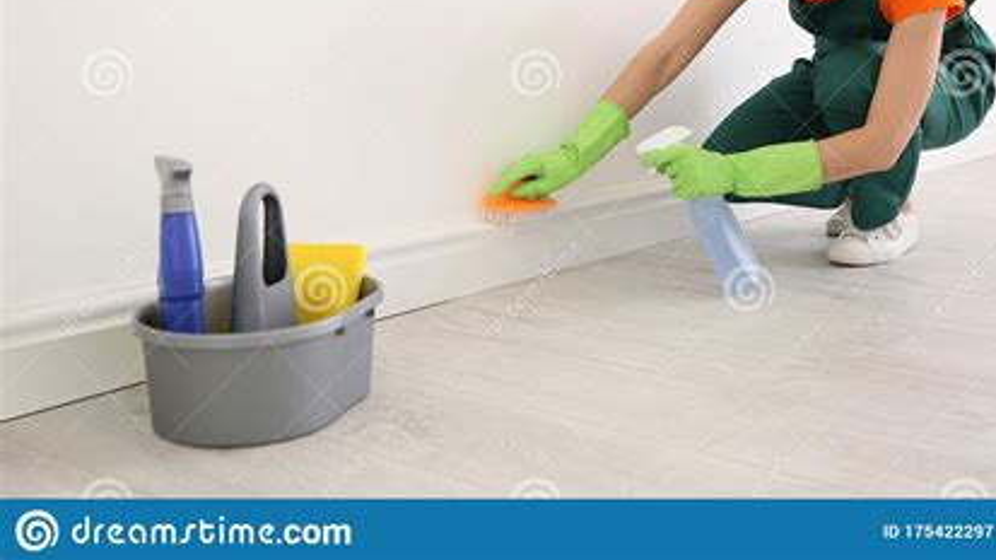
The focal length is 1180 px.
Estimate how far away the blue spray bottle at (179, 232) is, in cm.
97.4
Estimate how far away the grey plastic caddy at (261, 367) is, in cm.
94.3
